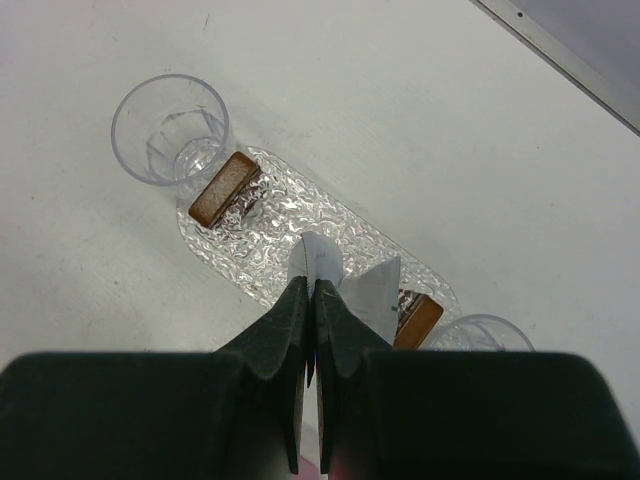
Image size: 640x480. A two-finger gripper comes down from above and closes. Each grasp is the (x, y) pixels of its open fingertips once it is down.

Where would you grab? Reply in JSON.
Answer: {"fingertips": [[208, 160], [273, 173]]}

